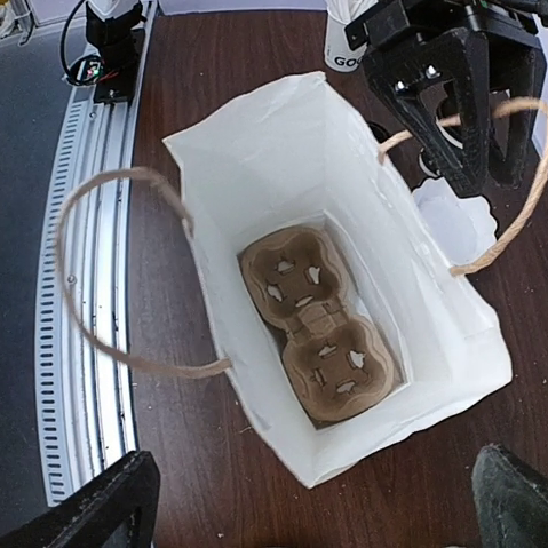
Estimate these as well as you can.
(1) Do you know how far the fingertips are from the brown cardboard cup carrier seen at (316, 325) (millimeters)? Return JSON.
Solution: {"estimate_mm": 365}
